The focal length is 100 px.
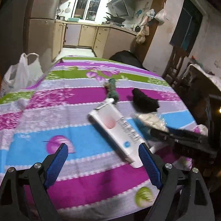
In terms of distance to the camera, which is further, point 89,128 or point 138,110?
point 138,110

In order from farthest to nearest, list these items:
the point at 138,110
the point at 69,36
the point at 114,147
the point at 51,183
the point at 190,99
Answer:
the point at 69,36
the point at 190,99
the point at 138,110
the point at 114,147
the point at 51,183

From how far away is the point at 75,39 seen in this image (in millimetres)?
2313

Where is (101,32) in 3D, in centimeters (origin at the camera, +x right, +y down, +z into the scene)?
(-14.1, -154.7, 163.1)

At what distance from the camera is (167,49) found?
1.34 meters

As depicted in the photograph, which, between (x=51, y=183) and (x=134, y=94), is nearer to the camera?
(x=51, y=183)

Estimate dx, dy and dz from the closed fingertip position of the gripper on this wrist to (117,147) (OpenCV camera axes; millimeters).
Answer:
(23, 23, 44)

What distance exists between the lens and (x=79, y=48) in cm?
253.8

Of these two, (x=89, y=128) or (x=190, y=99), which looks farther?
(x=190, y=99)

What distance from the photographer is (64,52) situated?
6.792 feet

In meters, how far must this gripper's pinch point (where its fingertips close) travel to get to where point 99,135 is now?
0.06

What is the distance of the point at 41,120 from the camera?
0.555ft

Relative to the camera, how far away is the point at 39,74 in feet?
1.90

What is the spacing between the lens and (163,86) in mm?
468

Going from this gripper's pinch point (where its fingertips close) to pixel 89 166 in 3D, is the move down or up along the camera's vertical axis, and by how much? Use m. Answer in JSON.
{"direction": "down", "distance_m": 0.044}

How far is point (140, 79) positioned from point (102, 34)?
178.5 centimetres

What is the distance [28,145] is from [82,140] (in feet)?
0.33

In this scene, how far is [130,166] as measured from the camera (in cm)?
15.7

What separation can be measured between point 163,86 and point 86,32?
2852mm

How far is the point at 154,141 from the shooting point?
211 mm

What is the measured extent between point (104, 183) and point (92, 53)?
8.801ft

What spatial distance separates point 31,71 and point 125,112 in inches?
26.88

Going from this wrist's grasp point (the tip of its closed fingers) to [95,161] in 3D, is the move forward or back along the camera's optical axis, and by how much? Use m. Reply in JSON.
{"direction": "forward", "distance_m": 0.020}

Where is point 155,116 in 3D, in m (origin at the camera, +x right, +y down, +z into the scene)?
(0.107, 0.014, 0.231)

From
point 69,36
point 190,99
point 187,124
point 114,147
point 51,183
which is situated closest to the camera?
point 51,183

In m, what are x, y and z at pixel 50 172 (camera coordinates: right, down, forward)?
(-0.047, 0.048, 0.061)

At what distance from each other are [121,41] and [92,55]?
105.0 cm
